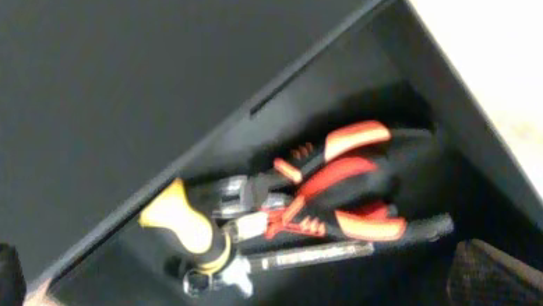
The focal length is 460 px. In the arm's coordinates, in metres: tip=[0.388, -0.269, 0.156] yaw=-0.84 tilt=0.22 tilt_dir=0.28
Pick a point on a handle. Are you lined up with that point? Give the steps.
Handle: pixel (193, 235)
Spot straight below the gripper: (218, 137)
Error right in the image ≈ -0.012 m
Error up in the image ≈ -0.064 m
Image right, in the arm's axes = (cos(yaw), sin(yaw)) = (cos(-0.84), sin(-0.84)) = (0.667, -0.745)
Image up, in the arm's axes = (-sin(yaw), cos(yaw)) = (0.745, 0.667)
Move = error right * image right + error up * image up = -0.012 * (0.667, -0.745) + (-0.064) * (0.745, 0.667) = (-0.056, -0.034) m
New position = tip + move = (0.388, -0.269) + (-0.056, -0.034) = (0.332, -0.303) m
Length of the move = sqrt((-0.056)^2 + (-0.034)^2) = 0.066 m
Lined up (within 0.02 m)? 0.066 >= 0.02, so no
